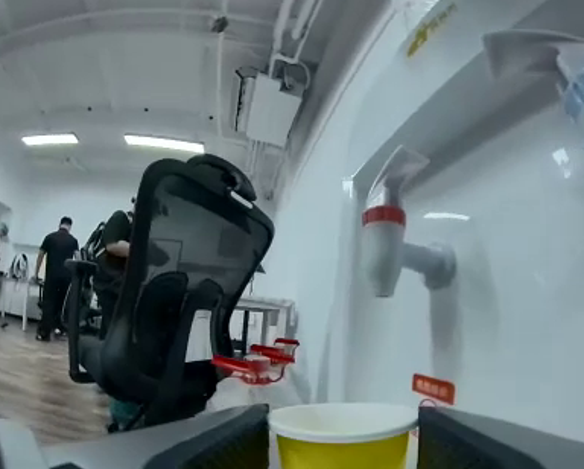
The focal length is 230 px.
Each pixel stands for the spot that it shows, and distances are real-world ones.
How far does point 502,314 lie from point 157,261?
0.697m

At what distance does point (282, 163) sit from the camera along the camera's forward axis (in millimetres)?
4034

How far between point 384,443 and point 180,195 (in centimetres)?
67.6

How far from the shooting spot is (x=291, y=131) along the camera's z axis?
3.191 m

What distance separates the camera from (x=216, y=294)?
0.718 metres

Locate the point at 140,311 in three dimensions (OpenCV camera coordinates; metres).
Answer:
(-0.415, 0.183, 0.565)

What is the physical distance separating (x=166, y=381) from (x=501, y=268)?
0.728 metres

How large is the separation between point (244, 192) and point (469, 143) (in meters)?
0.680

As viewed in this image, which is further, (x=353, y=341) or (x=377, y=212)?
(x=353, y=341)

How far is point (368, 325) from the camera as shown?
150 millimetres

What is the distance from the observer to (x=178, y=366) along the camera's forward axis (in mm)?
553

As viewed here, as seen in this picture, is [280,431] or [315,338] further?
[315,338]

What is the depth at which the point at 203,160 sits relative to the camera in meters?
0.733

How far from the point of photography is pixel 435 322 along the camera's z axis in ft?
0.340

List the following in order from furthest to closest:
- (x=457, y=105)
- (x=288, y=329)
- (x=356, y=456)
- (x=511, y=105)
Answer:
(x=288, y=329), (x=457, y=105), (x=511, y=105), (x=356, y=456)

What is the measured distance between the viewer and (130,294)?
0.549 m

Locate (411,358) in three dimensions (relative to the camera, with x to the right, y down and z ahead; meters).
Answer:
(0.071, 0.074, 0.112)
